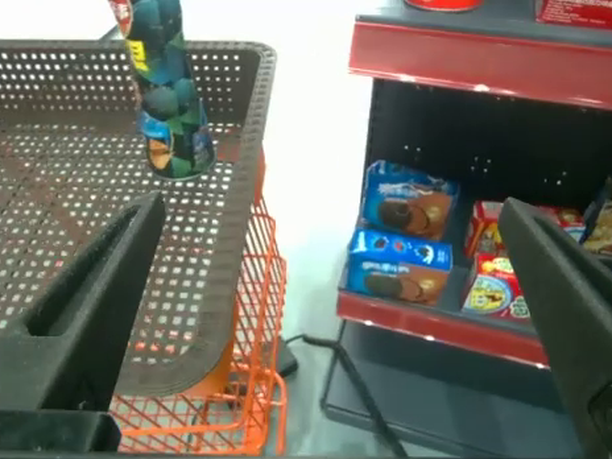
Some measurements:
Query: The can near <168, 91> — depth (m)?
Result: 0.351 m
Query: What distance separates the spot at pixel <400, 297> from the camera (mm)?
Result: 613 mm
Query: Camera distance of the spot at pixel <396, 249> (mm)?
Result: 591 mm
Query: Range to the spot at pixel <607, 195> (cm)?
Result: 58.9 cm
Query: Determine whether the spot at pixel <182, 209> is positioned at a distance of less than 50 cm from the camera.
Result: yes
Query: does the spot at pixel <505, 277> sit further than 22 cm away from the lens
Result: yes
